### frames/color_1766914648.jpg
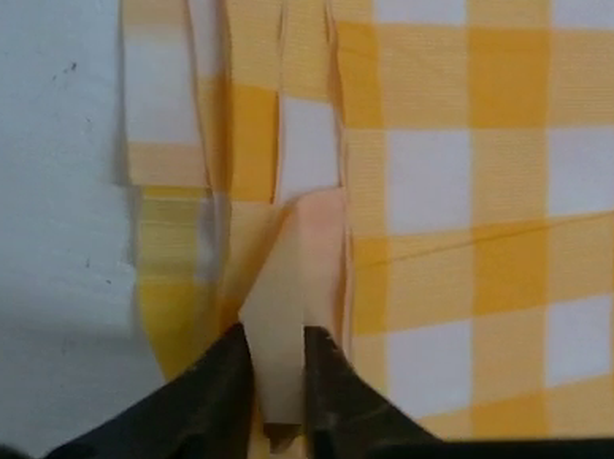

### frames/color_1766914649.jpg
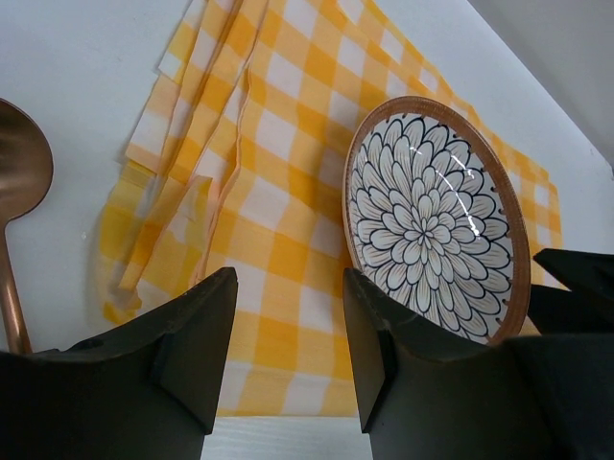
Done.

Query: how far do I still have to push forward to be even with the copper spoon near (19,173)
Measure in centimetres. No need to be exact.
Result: about 3cm
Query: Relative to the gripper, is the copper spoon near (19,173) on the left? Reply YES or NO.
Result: YES
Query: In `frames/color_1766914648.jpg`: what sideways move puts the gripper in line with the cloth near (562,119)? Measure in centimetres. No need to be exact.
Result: right by 7cm
